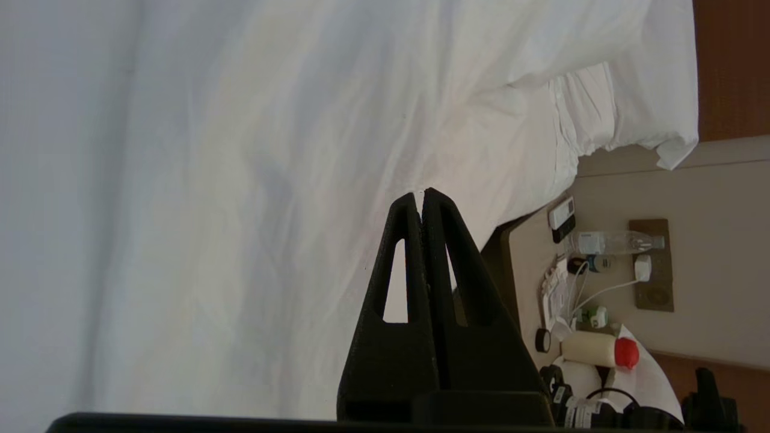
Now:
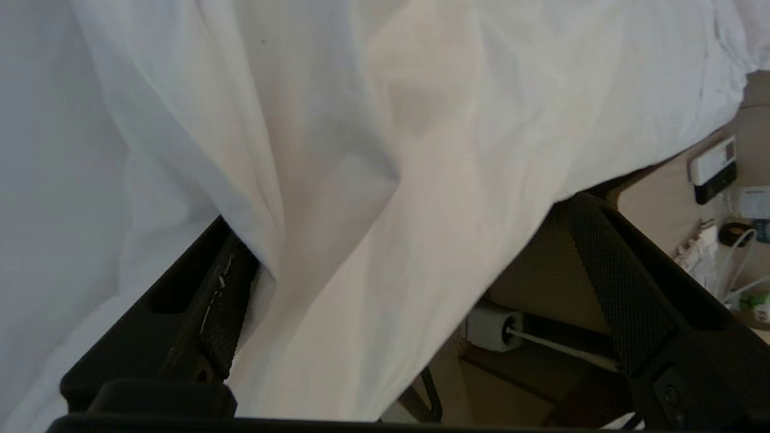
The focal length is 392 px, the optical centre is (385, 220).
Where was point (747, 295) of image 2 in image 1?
[586, 310]
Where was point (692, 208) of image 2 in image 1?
[551, 246]
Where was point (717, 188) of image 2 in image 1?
[565, 232]
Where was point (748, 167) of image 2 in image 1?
[581, 218]
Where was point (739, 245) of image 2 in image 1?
[579, 273]
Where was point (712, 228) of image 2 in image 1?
[564, 261]
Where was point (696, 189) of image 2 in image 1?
[553, 232]
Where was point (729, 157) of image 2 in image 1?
[570, 211]
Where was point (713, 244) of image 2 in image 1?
[565, 272]
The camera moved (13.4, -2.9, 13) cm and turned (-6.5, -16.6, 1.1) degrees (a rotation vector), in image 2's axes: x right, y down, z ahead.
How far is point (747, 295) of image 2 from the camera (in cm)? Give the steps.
In image 1: (586, 310)
Lens distortion: small
Corrected for the turn = (586, 310) rotated by (6.5, 16.6, -1.1) degrees = (755, 273)
Disparity in y = 273 - 295 = -22 px
Pixels from centre = 273 - 220 = 53 px
Depth = (focal length * move down - pixels from centre * move ahead) / disparity = (392 * (-2.9) - 53 * 13) / (-22) = (-1136.8 - 689) / (-22) = -1825.8 / (-22) = 83.0 cm
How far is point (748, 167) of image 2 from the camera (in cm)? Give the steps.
In image 1: (581, 218)
Lens distortion: small
Corrected for the turn = (581, 218) rotated by (6.5, 16.6, -1.1) degrees = (755, 161)
Disparity in x = 755 - 748 = 7 px, too small to triangulate
Depth by eye ≈ 77.4 cm
